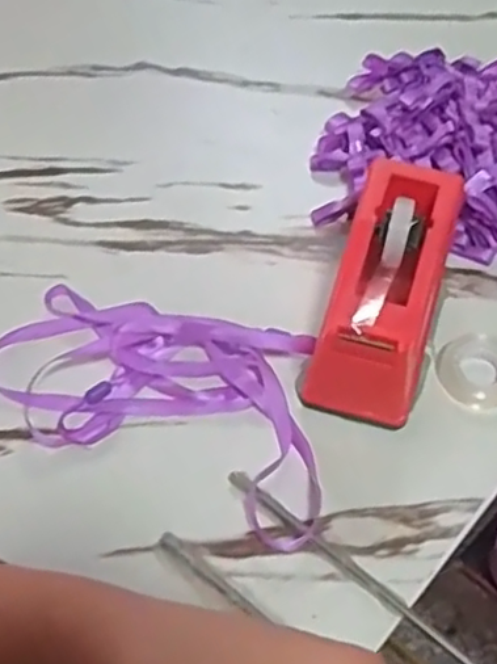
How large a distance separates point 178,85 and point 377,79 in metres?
0.16

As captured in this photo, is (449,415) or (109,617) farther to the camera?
(449,415)

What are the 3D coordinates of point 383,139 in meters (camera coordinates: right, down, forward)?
(0.097, -0.137, 0.563)

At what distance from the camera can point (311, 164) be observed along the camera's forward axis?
1.893 feet

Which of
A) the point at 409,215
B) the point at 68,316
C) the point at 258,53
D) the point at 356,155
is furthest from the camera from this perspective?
the point at 258,53

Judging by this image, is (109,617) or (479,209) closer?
(109,617)

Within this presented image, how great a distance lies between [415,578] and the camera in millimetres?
386

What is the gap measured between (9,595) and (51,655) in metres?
0.03

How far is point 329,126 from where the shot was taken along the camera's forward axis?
596 mm

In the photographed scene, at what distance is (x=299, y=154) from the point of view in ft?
1.92

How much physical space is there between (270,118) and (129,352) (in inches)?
9.52

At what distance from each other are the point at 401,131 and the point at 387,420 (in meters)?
0.24

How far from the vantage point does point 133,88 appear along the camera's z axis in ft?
2.12

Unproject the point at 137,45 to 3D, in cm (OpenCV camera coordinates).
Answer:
(-9.6, -25.0, 71.0)

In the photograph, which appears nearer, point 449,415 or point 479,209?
point 449,415

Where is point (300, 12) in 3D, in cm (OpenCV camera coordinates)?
(4.8, -28.5, 71.6)

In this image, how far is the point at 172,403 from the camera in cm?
44.6

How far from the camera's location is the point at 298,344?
1.520ft

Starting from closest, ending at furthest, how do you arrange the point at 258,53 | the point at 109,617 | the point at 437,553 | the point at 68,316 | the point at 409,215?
1. the point at 109,617
2. the point at 437,553
3. the point at 409,215
4. the point at 68,316
5. the point at 258,53

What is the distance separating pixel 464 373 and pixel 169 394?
0.18 meters

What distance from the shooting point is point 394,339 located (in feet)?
1.28

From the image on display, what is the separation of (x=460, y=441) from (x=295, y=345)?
0.366ft

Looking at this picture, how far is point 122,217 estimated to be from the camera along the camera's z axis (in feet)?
1.80
